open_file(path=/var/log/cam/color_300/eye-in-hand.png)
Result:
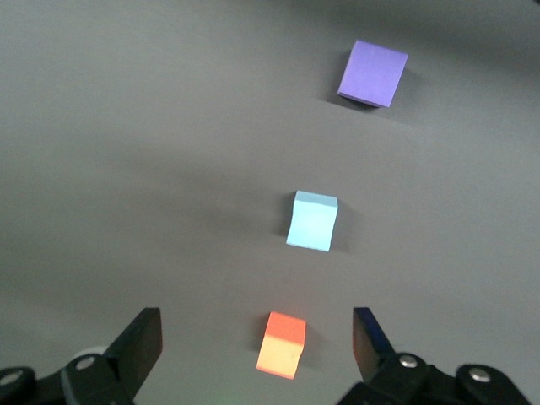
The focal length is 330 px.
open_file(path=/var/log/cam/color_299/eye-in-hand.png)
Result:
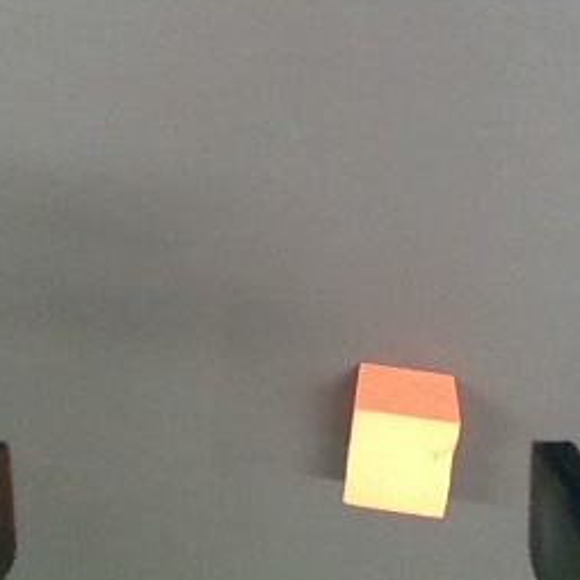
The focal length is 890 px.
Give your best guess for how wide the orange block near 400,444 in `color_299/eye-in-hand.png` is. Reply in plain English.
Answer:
A grasp on the orange block near 400,444 in `color_299/eye-in-hand.png` requires a jaw opening of about 2.4 inches.
